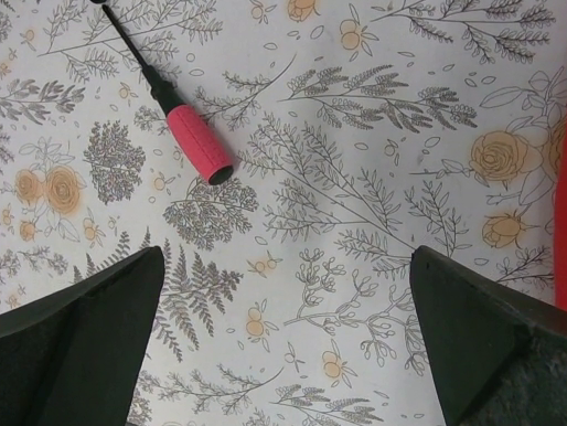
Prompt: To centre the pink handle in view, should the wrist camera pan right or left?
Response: left

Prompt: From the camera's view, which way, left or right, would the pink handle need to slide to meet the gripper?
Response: right

